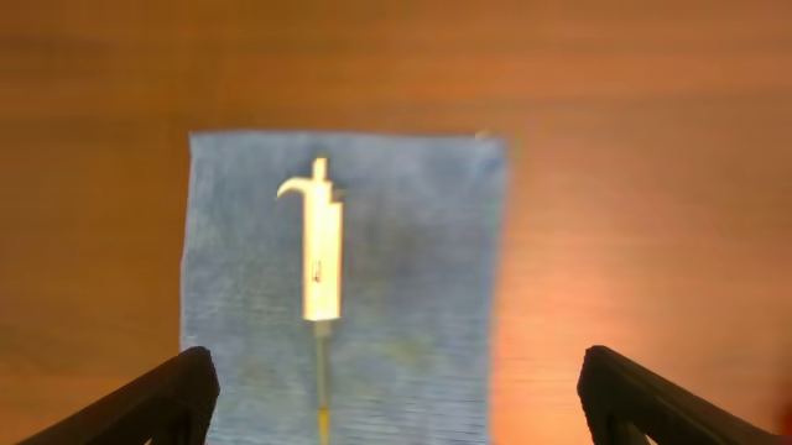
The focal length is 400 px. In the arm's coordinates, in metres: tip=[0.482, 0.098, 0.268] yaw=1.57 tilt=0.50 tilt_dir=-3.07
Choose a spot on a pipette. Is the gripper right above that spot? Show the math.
Pipette: pixel (322, 254)
Where the gripper would land: (418, 272)
Offset right in the picture: about -0.082 m
Offset up in the picture: about 0.016 m
Picture right, in the arm's axes = (cos(yaw), sin(yaw)) = (cos(1.57), sin(1.57)) = (0.001, 1.000)
Picture up, in the arm's axes = (-sin(yaw), cos(yaw)) = (-1.000, 0.001)
Move = offset right * picture right + offset up * picture up = -0.082 * (0.001, 1.000) + 0.016 * (-1.000, 0.001) = (-0.016, -0.082) m
New position = tip + move = (0.482, 0.098) + (-0.016, -0.082) = (0.466, 0.016) m
Length of the move = sqrt((-0.016)^2 + (-0.082)^2) = 0.084 m
Lined up (within 0.02 m)? 0.084 >= 0.02, so no
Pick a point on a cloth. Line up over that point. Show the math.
Cloth: pixel (421, 247)
Where the gripper would land: (418, 272)
Offset right in the picture: about 0.002 m
Offset up in the picture: about 0.022 m
Picture right, in the arm's axes = (cos(yaw), sin(yaw)) = (cos(1.57), sin(1.57)) = (0.001, 1.000)
Picture up, in the arm's axes = (-sin(yaw), cos(yaw)) = (-1.000, 0.001)
Move = offset right * picture right + offset up * picture up = 0.002 * (0.001, 1.000) + 0.022 * (-1.000, 0.001) = (-0.022, 0.002) m
New position = tip + move = (0.482, 0.098) + (-0.022, 0.002) = (0.460, 0.100) m
Length of the move = sqrt((-0.022)^2 + 0.002^2) = 0.022 m
Already lined up (within 0.02 m)? 0.022 >= 0.02, so no
